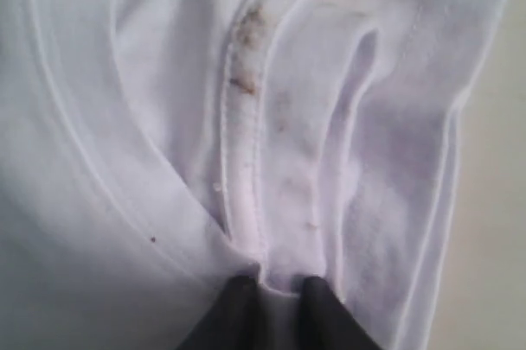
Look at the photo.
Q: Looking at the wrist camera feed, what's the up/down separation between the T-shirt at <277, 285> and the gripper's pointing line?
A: 1.2 cm up
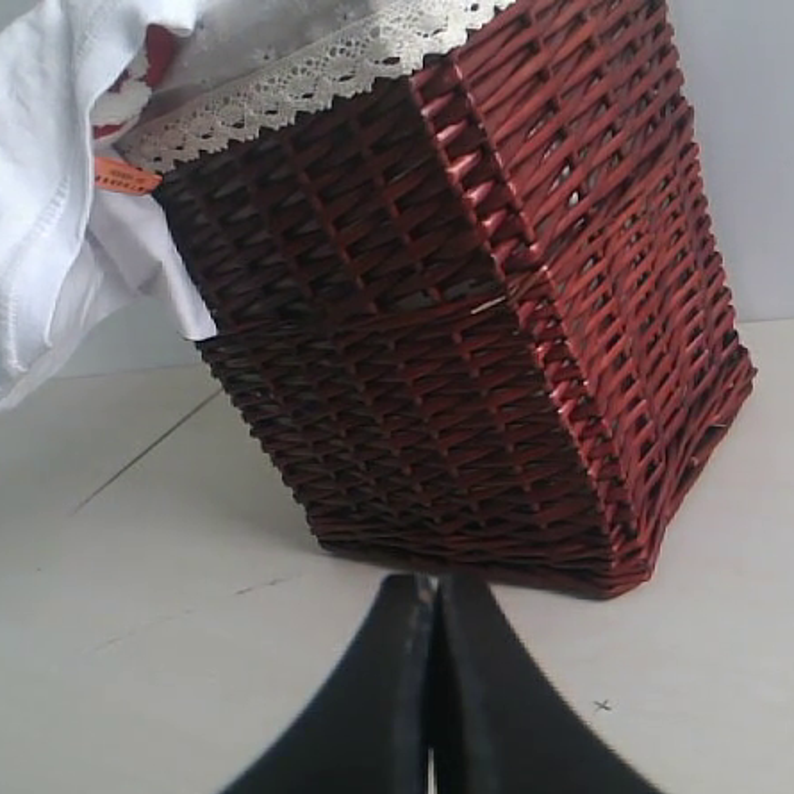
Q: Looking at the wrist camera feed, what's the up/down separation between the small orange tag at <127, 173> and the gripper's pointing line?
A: 1.6 cm up
